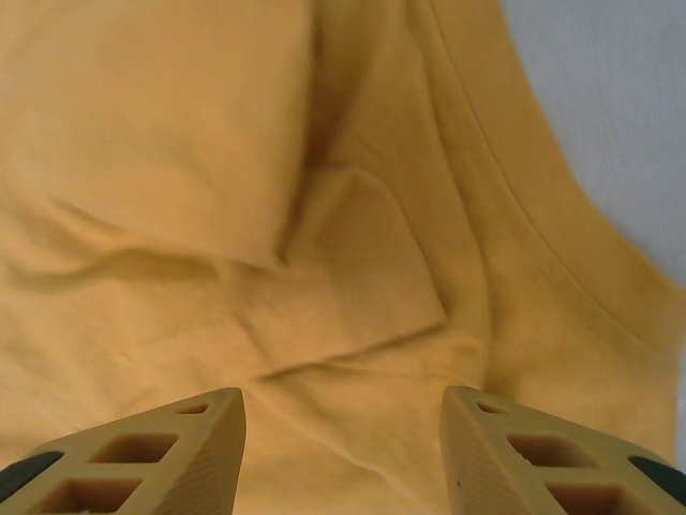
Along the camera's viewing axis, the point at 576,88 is 0.113 meters out.
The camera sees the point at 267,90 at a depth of 0.112 meters.
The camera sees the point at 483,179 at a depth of 0.121 meters.
